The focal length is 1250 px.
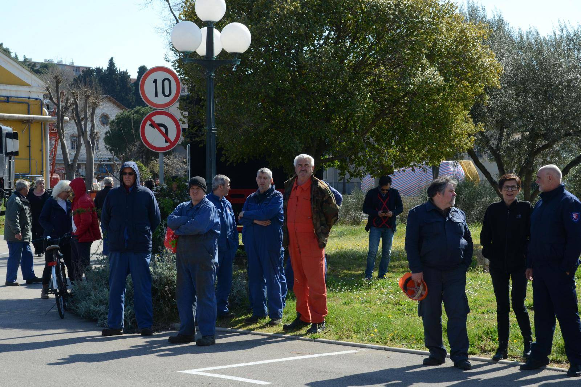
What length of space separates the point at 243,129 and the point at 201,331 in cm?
1133

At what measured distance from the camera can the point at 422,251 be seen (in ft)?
39.9

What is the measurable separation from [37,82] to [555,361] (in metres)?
46.4

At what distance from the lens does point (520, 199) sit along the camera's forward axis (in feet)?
171

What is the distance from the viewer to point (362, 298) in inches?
749

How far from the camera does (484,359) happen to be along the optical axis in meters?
12.5

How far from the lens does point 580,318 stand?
12477 mm

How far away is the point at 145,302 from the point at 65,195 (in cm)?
540

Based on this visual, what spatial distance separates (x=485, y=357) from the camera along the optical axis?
1274cm

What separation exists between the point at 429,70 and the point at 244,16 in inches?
156

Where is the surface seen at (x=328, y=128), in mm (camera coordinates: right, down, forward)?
(768, -1319, 25278)

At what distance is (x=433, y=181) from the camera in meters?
12.4

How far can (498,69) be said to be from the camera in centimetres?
3072

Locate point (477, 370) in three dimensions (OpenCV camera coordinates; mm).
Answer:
(1773, 1674, 11831)

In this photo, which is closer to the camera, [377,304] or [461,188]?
[377,304]

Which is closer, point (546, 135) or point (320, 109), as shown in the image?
point (320, 109)

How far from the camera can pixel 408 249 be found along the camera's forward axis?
12.2 metres

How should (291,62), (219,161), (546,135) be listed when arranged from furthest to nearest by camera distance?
(546,135) → (219,161) → (291,62)

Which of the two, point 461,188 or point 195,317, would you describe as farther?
point 461,188

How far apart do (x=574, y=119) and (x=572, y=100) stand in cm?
56

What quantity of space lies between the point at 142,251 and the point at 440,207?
4554 millimetres

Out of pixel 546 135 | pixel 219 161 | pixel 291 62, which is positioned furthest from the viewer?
pixel 546 135

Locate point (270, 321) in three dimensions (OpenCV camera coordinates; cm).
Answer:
(-26, 166, 1625)
